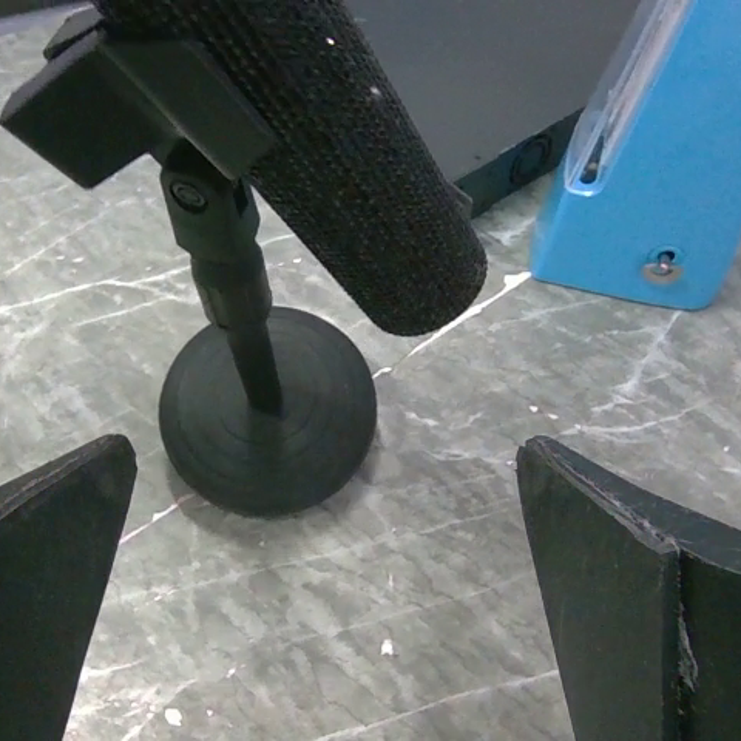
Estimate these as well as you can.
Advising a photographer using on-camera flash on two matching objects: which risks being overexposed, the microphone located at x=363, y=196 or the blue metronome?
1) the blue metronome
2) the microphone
2
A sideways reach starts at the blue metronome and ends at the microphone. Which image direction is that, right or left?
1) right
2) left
2
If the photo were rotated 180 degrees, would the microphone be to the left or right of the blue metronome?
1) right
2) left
1
